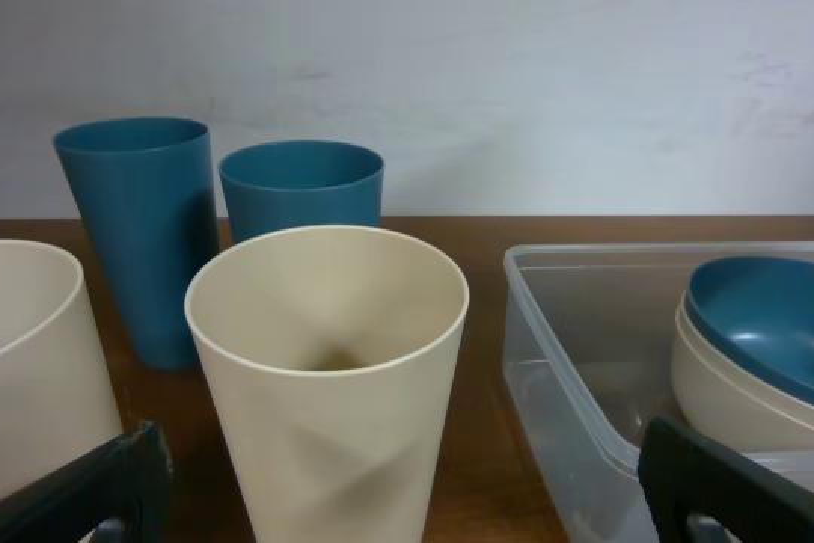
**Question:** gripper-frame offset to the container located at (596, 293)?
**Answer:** 13.5 centimetres right, 9.9 centimetres down, 24.5 centimetres forward

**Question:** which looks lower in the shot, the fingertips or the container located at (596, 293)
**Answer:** the fingertips

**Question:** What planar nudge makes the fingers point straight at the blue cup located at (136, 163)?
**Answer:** 15.8 centimetres left, 0.6 centimetres up

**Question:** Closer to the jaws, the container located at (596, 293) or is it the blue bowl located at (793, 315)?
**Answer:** the container

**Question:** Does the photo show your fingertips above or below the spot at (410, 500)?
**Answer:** above

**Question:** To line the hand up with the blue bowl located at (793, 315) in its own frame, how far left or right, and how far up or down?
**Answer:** 28.4 centimetres right, 11.5 centimetres down

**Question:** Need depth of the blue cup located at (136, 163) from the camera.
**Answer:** 27.9 centimetres

